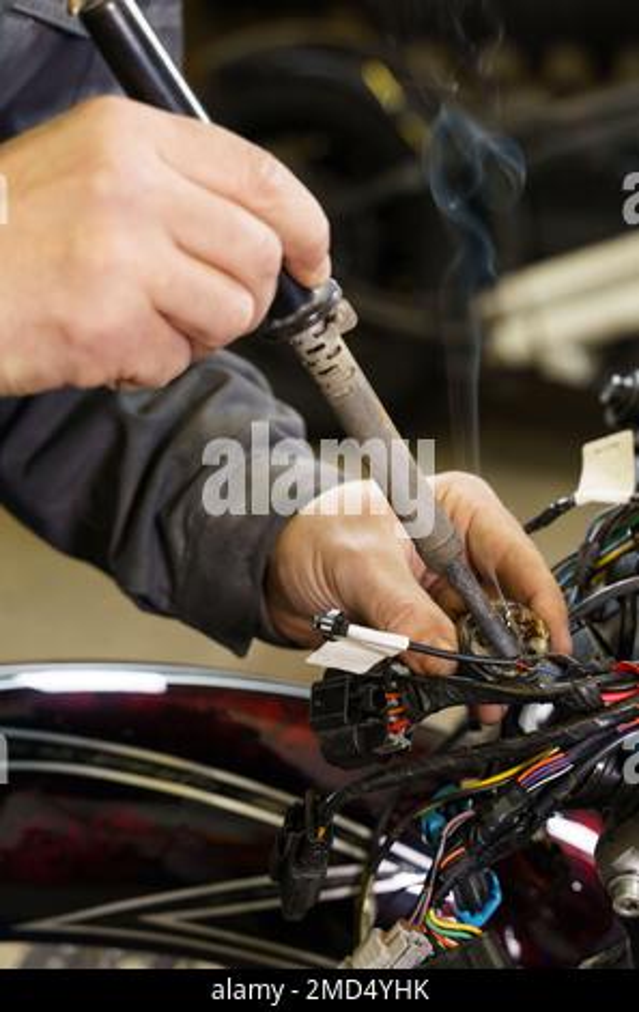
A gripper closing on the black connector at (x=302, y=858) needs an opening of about 0.8 inches.
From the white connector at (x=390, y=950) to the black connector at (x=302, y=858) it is 1.8 inches.
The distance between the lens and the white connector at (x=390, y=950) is 31.6 inches.
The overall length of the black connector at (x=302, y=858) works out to 1.8 inches.
